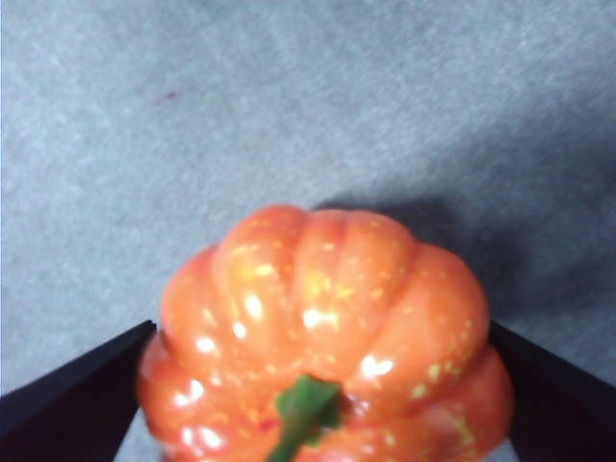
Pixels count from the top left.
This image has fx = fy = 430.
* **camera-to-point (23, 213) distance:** 5.5 inches
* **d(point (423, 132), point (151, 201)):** 3.4 inches
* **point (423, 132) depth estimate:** 5.0 inches
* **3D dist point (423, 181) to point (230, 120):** 2.4 inches
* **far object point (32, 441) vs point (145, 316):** Point (145, 316)
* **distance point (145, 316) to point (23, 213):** 2.0 inches
